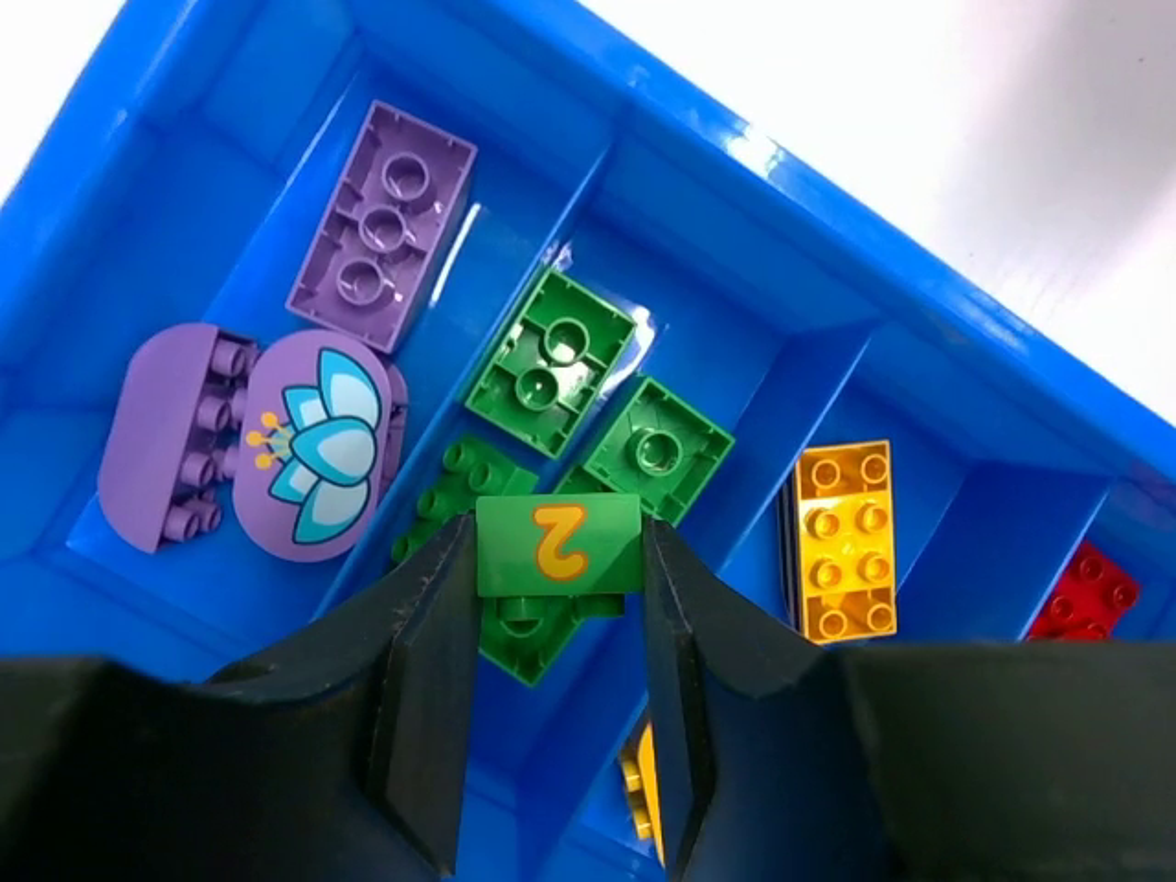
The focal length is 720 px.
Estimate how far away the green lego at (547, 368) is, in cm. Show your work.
True span ~ 4.7 cm
Opposite edges: (509, 433), (592, 294)
Span in the image = sqrt((592 - 509)**2 + (433 - 294)**2) = 162 px
Depth = focal length * true span / span in the image = 720 * 4.7 / 162 = 20.9 cm
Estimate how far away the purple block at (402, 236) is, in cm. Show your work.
True span ~ 3.4 cm
Opposite edges: (328, 204), (443, 254)
Span in the image = sqrt((443 - 328)**2 + (254 - 204)**2) = 125 px
Depth = focal length * true span / span in the image = 720 * 3.4 / 125 = 19.6 cm
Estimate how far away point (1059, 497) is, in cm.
21.0
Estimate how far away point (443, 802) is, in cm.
10.4
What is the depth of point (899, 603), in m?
0.25
